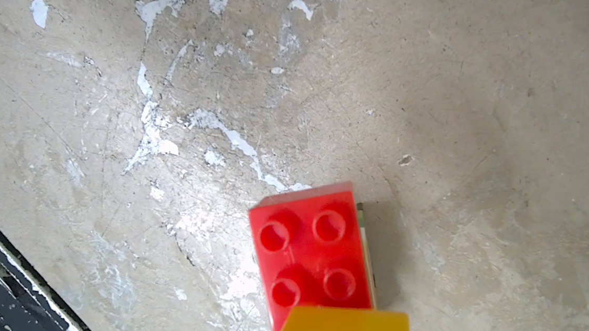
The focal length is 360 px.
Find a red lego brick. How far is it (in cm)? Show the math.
Pixel: (304, 226)
Opposite edges: (260, 269), (362, 250)
Size in pixels = sqrt((362 - 260)**2 + (269 - 250)**2) = 104 px
Real size ~ 3.2 cm
Depth = focal length * real size / size in pixels = 360 * 3.2 / 104 = 11.1 cm
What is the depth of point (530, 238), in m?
0.24
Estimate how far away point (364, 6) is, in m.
0.22
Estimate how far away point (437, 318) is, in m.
0.25
